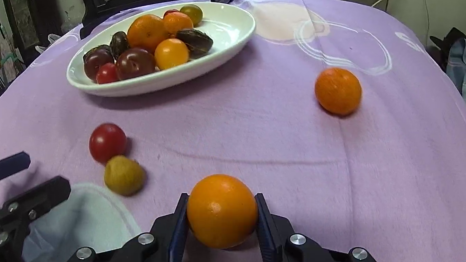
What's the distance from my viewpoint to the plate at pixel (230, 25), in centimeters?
Its depth is about 26.7 cm.

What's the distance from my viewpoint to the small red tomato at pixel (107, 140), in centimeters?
Its depth is about 13.8 cm.

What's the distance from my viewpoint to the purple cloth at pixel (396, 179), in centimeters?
Its depth is about 12.1 cm.

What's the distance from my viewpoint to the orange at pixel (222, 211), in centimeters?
Its depth is about 9.3 cm.

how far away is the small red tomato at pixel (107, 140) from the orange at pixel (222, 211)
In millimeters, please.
Roughly 101 mm in a straight line.

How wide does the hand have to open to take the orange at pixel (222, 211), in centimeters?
That'd be about 3.4 cm.

